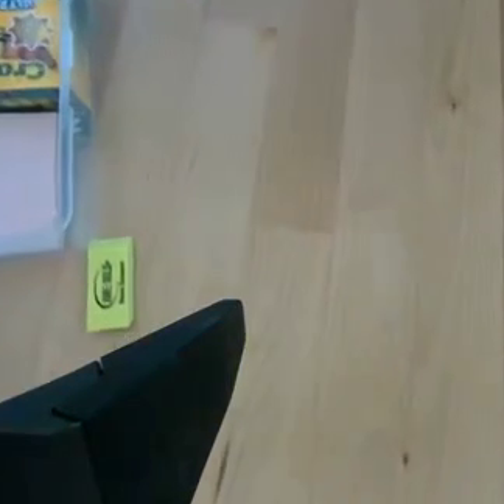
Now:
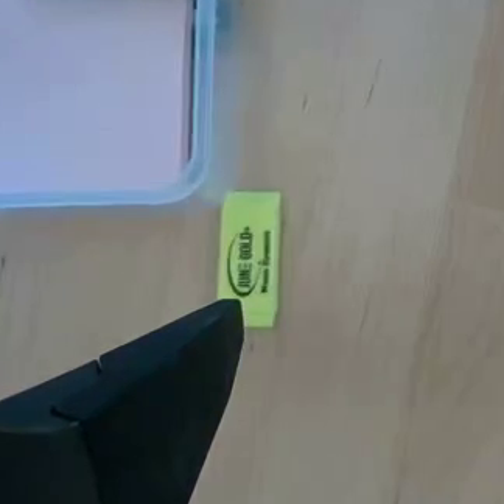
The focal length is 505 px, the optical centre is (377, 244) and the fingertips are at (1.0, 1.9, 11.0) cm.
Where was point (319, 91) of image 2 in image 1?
[156, 167]
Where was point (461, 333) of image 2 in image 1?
[263, 317]
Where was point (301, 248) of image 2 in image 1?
[147, 271]
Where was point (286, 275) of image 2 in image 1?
[137, 291]
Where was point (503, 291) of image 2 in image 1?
[290, 285]
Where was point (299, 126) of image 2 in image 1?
[143, 191]
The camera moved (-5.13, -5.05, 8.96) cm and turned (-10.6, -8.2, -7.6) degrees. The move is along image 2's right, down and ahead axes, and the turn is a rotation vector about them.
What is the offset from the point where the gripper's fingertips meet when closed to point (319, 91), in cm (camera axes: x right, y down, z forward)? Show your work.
Match in image 1: (156, 167)
Lens distortion: small
Without the rotation = (156, 167) rotated by (10.6, 8.2, 7.6) degrees = (247, 50)
Parallax in x = 247 − 319 = -72 px
Pixels from centre = 247 − 377 = -130 px
Depth = (focal length × move right − pixels from centre × move ahead) / parallax = (505 × (-5.13) − (-130) × 8.96) / (-72) = (-2590.65 − (-1164.8)) / (-72) = -1425.85 / (-72) = 19.8 cm
Right of the camera = (x − centre x) × depth / focal length = (319 − 377) × 19.8 / 505 = -2.3 cm
Down from the camera = (y − centre y) × depth / focal length = (91 − 244) × 19.8 / 505 = -6.0 cm
Offset = (right, down, depth) − fingertips = (-2.3, -6.0, 19.8) − (1.0, 1.9, 11.0) = (-3.3, -7.9, 8.8) cm
Between the fingers? no
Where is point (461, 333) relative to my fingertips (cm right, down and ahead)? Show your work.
Match in image 1: (263, 317)
Lens distortion: small
Without the rotation = (263, 317) rotated by (10.6, 8.2, 7.6) degrees = (335, 212)
Parallax in x = 335 − 461 = -126 px
Pixels from centre = 335 − 377 = -42 px
Depth = (focal length × move right − pixels from centre × move ahead) / parallax = (505 × (-5.13) − (-42) × 8.96) / (-126) = (-2590.65 − (-376.32)) / (-126) = -2214.33 / (-126) = 17.6 cm
Right of the camera = (x − centre x) × depth / focal length = (461 − 377) × 17.6 / 505 = 2.9 cm
Down from the camera = (y − centre y) × depth / focal length = (333 − 244) × 17.6 / 505 = 3.1 cm
Offset = (right, down, depth) − fingertips = (2.9, 3.1, 17.6) − (1.0, 1.9, 11.0) = (1.9, 1.2, 6.6) cm
Between the fingers? no
